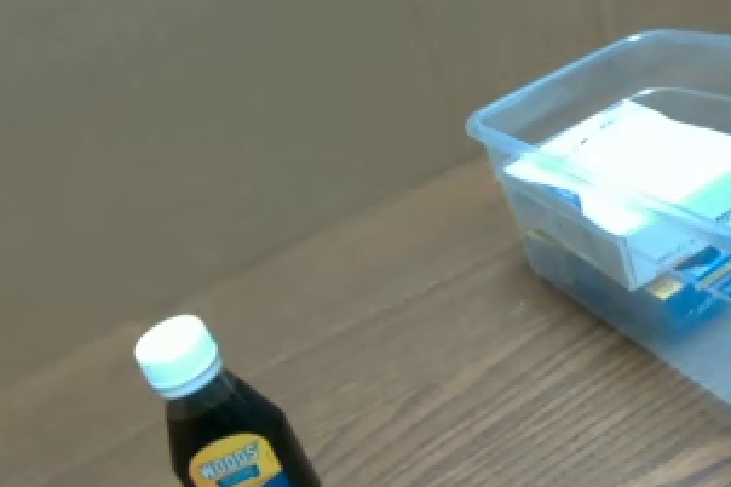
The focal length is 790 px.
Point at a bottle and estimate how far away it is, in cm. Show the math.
Location: (245, 471)
Edge pixels: (172, 460), (275, 406)
Size in pixels = √((275 − 172)² + (460 − 406)²) = 116 px
Physical size ≈ 4.8 cm
Depth = focal length × physical size ÷ size in pixels = 790 × 4.8 ÷ 116 = 32.7 cm
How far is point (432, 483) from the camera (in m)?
0.350
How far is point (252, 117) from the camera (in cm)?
58.0
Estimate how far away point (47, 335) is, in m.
0.599
